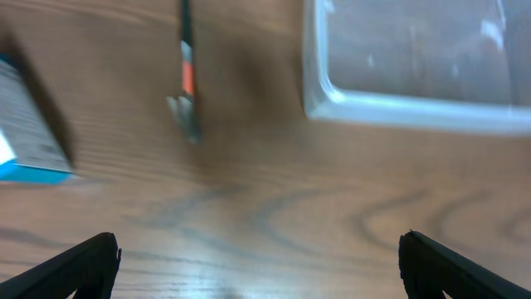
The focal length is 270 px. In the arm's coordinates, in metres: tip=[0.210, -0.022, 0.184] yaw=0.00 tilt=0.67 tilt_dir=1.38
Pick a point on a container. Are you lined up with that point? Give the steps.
Container: pixel (417, 62)
Spot straight below the gripper: (239, 217)
Error right in the image ≈ 0.225 m
Error up in the image ≈ 0.195 m
Image right, in the arm's axes = (cos(yaw), sin(yaw)) = (cos(0.00), sin(0.00)) = (1.000, 0.000)
Image up, in the arm's axes = (-sin(yaw), cos(yaw)) = (0.000, 1.000)
Move = error right · image right + error up · image up = 0.225 · (1.000, 0.000) + 0.195 · (0.000, 1.000) = (0.225, 0.195) m
New position = tip + move = (0.210, -0.022) + (0.225, 0.195) = (0.435, 0.173) m
Length of the move = √(0.225² + 0.195²) = 0.298 m
Lined up (within 0.02 m)? 0.298 ≥ 0.02, so no
